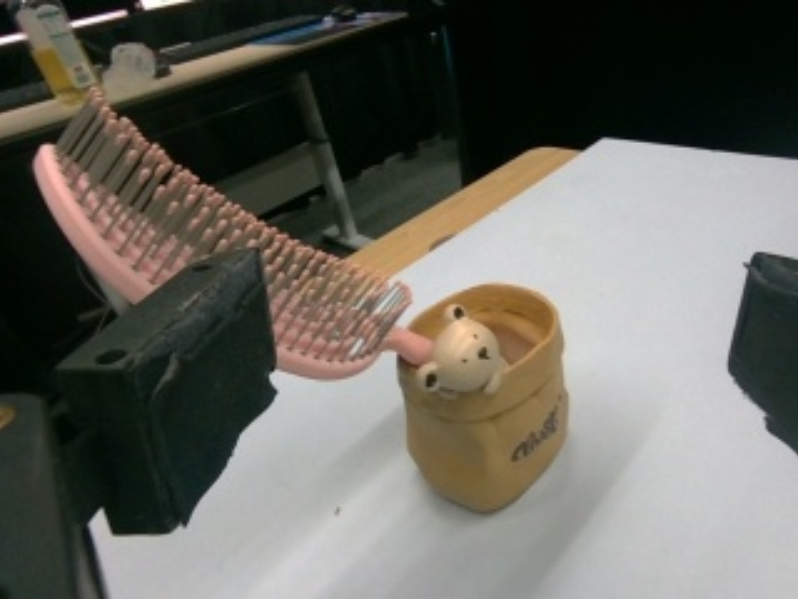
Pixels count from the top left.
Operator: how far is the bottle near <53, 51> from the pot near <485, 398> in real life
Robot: I get 116.7 centimetres.
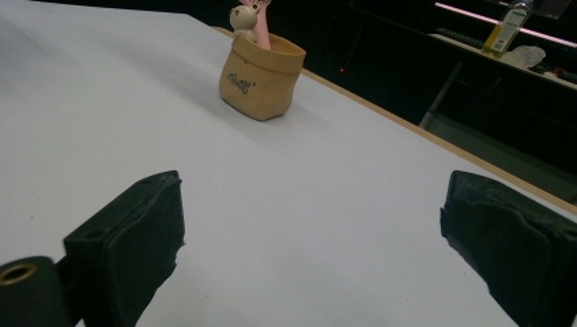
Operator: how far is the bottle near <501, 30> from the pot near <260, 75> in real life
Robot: I get 116.3 centimetres.
